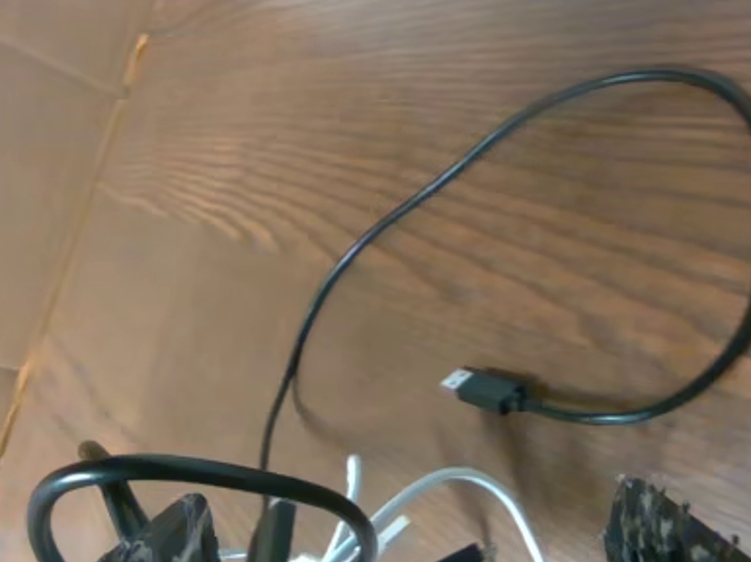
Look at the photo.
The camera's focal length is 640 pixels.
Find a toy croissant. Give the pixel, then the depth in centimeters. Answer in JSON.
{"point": null, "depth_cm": null}
